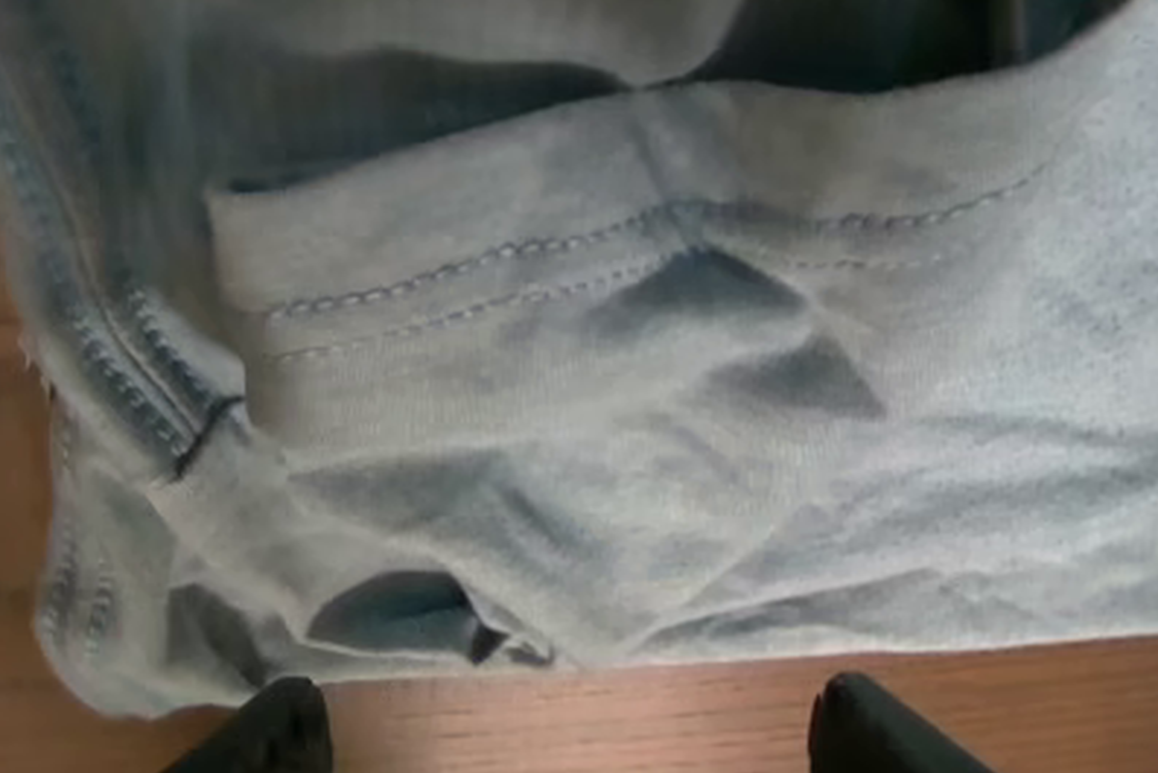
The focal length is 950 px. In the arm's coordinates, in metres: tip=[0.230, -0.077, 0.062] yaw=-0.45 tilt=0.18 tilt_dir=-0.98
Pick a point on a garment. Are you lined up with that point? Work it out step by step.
Garment: at (719, 261)
Going straight down, the gripper lands at: (506, 403)
Offset right in the image ≈ 0.032 m
Offset up in the image ≈ 0.020 m
Image right, in the arm's axes = (cos(yaw), sin(yaw)) = (cos(-0.45), sin(-0.45)) = (0.900, -0.435)
Image up, in the arm's axes = (-sin(yaw), cos(yaw)) = (0.435, 0.900)
Move = offset right · image right + offset up · image up = 0.032 · (0.900, -0.435) + 0.020 · (0.435, 0.900) = (0.038, 0.004) m
New position = tip + move = (0.230, -0.077) + (0.038, 0.004) = (0.268, -0.073) m
Distance to move = √(0.038² + 0.004²) = 0.038 m
Lined up (within 0.02 m)? 0.038 ≥ 0.02, so no
